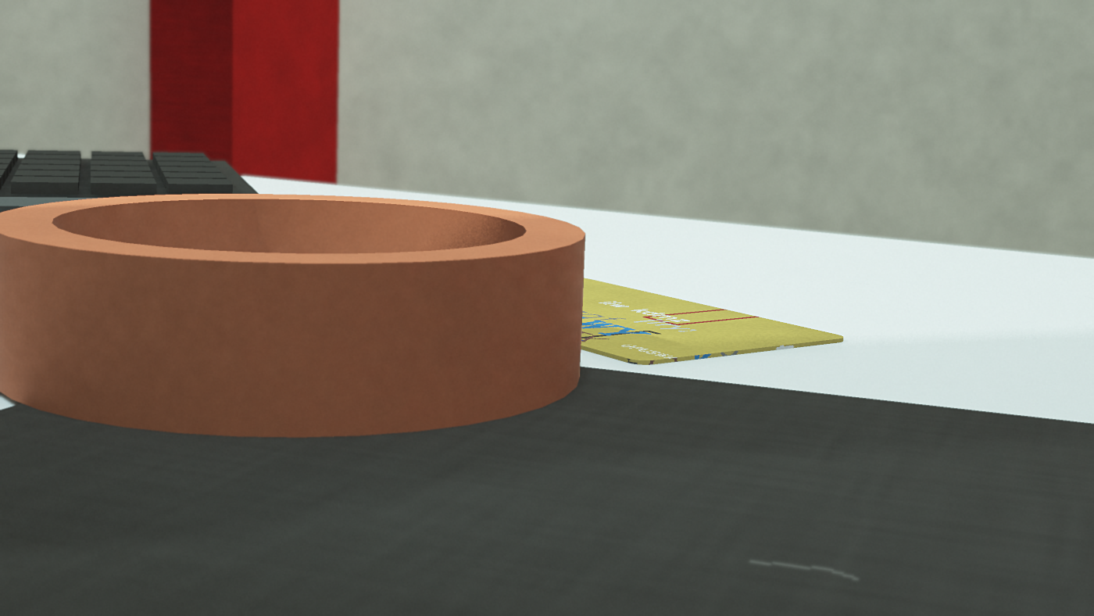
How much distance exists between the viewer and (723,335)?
11.87 inches

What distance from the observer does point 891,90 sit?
2360 millimetres

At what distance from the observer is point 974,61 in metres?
2.36

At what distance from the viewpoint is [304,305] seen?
20.9 centimetres

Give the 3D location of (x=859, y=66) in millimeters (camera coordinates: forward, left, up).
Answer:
(2349, -472, 365)

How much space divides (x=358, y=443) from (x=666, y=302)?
141mm

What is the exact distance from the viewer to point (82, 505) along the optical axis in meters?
0.18

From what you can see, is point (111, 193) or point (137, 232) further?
point (111, 193)

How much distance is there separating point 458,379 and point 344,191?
1.187 ft

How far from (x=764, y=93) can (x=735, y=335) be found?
6.848 ft

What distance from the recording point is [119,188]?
0.39 metres

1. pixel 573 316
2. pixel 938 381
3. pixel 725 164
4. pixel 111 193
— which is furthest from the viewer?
pixel 725 164

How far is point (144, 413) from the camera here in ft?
0.70

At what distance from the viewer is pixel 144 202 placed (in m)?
0.28

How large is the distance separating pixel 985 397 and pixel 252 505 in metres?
0.13

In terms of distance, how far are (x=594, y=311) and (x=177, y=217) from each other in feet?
0.29

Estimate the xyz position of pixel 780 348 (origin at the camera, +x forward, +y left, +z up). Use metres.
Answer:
(0.293, -0.044, -0.008)

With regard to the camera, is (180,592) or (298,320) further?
(298,320)

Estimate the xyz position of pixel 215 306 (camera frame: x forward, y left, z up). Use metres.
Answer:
(0.209, 0.045, 0.000)

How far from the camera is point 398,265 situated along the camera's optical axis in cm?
21.3

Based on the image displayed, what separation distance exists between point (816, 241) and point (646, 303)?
0.484ft

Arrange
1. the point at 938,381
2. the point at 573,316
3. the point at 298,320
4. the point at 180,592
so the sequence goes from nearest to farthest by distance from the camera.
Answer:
1. the point at 180,592
2. the point at 298,320
3. the point at 573,316
4. the point at 938,381

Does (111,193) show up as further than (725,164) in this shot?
No
